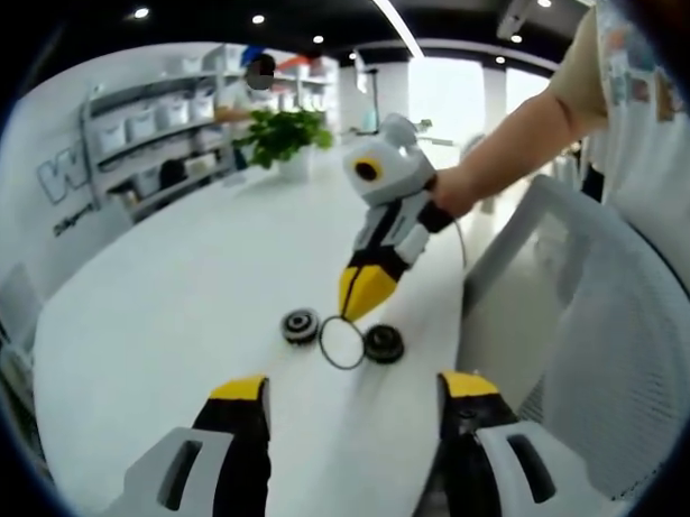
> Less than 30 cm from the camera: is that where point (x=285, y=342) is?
yep
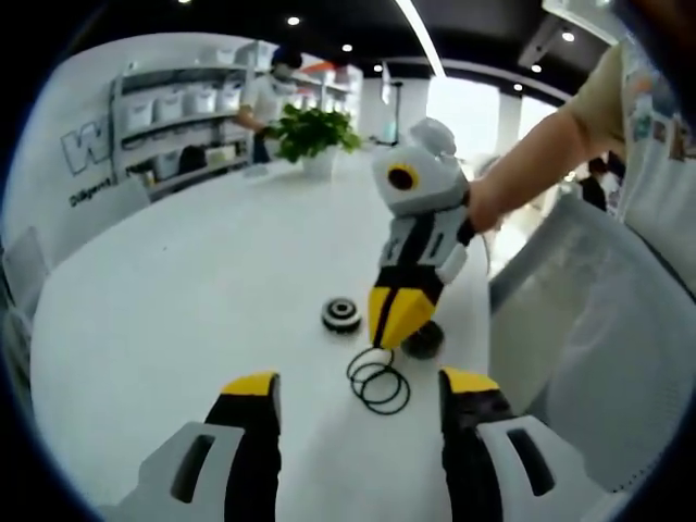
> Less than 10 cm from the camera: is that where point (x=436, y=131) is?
nope
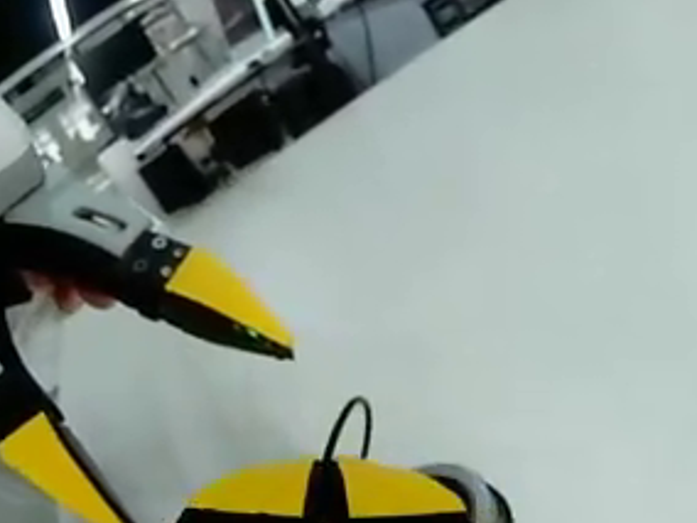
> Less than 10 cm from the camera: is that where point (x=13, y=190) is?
nope
